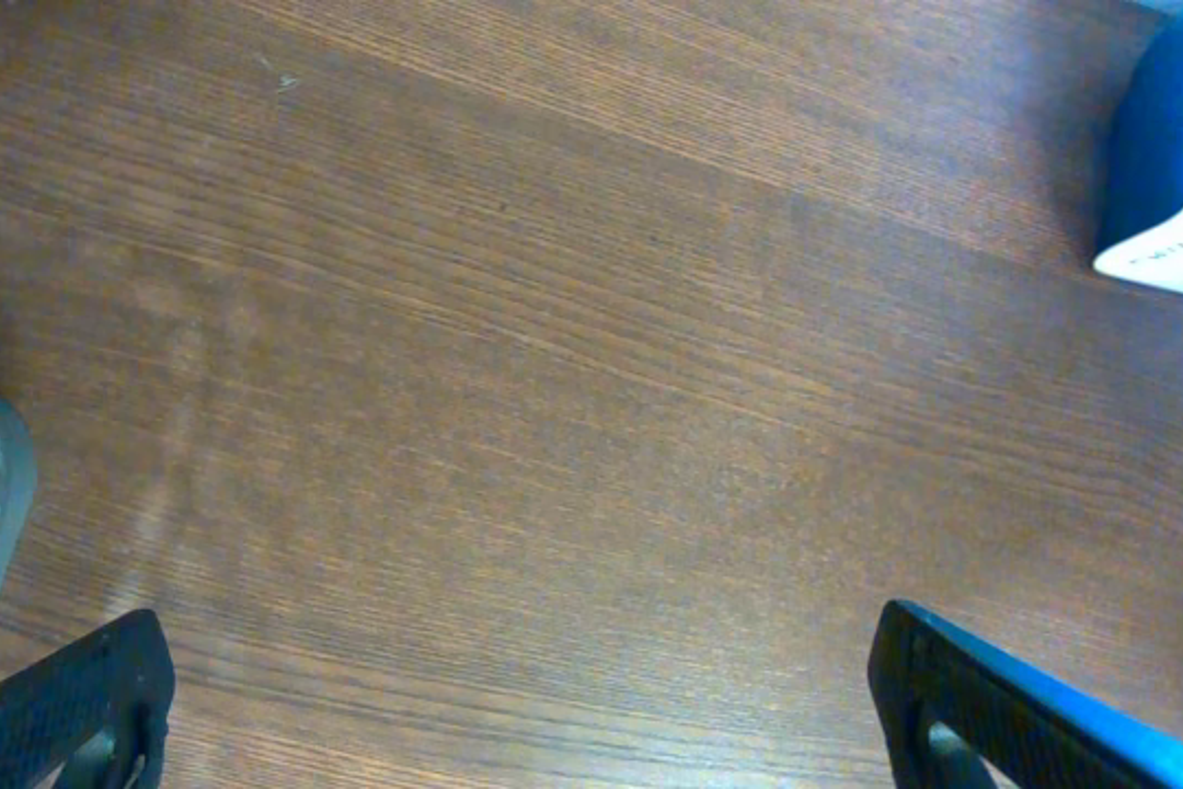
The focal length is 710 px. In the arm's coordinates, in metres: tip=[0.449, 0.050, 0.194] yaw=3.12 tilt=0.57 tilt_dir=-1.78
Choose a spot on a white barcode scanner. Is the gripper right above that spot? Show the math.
White barcode scanner: at (1164, 211)
Going straight down, the gripper lands at: (467, 524)
Gap right in the picture ≈ 0.289 m
Gap up in the picture ≈ 0.133 m
Picture right, in the arm's axes = (cos(yaw), sin(yaw)) = (cos(3.12), sin(3.12)) = (-1.000, 0.022)
Picture up, in the arm's axes = (-sin(yaw), cos(yaw)) = (-0.022, -1.000)
Move = gap right · picture right + gap up · picture up = 0.289 · (-1.000, 0.022) + 0.133 · (-0.022, -1.000) = (-0.292, -0.127) m
Goal = tip + move = (0.449, 0.050) + (-0.292, -0.127) = (0.157, -0.077) m
Distance to move = √((-0.292)² + (-0.127)²) = 0.318 m
Lined up (within 0.02 m)? 0.318 ≥ 0.02, so no
